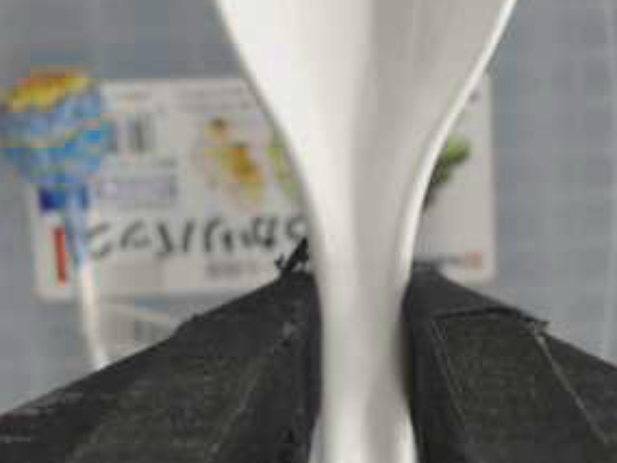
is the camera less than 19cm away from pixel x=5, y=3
no
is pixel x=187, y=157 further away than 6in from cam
yes
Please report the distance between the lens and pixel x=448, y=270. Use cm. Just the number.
34.9
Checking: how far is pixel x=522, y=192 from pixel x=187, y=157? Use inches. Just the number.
3.3
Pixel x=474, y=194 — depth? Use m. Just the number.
0.345
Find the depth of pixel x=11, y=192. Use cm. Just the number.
35.0
